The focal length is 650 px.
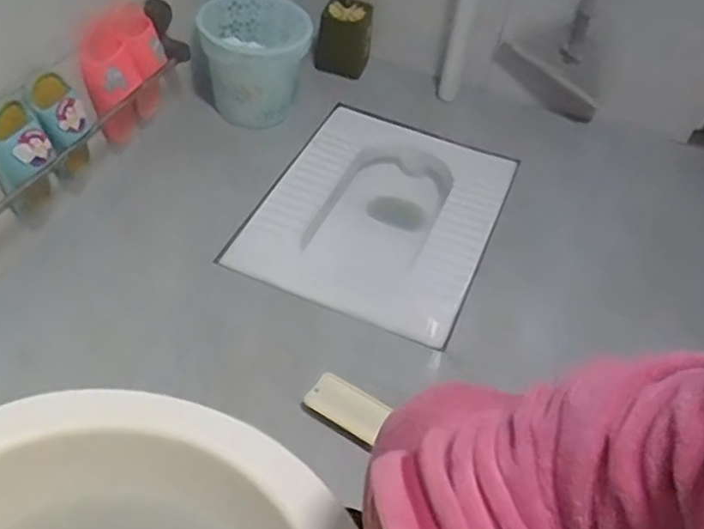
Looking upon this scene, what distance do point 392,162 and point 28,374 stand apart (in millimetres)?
848

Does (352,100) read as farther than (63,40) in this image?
Yes

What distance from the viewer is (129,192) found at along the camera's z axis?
1.24 metres

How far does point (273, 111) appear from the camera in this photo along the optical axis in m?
1.41

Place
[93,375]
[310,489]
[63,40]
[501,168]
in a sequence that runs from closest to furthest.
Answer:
[310,489] < [93,375] < [63,40] < [501,168]

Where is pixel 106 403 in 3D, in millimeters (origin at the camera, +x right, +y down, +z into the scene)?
(-268, 151, 703)

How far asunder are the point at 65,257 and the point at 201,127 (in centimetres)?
42.7

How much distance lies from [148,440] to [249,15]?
1024 mm

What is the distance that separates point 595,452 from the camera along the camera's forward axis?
0.29 metres

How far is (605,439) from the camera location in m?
0.29

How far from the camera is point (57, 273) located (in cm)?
107.0

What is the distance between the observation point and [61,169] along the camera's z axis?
1094mm

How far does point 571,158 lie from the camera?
1.55 meters

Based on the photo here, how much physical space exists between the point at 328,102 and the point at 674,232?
83.6 centimetres

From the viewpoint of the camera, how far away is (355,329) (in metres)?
1.09

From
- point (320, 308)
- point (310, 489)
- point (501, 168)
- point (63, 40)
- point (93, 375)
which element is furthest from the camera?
point (501, 168)

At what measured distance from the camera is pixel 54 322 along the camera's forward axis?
101.5 cm

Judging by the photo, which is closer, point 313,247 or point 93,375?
point 93,375

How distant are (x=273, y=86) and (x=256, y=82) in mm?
42

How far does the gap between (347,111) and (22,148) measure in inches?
28.84

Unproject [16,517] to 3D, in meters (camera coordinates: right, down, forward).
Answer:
(-0.373, 0.281, 0.709)

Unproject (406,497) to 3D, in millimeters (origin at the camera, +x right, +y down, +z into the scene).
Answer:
(28, 121, 338)

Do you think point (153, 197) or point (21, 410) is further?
point (153, 197)
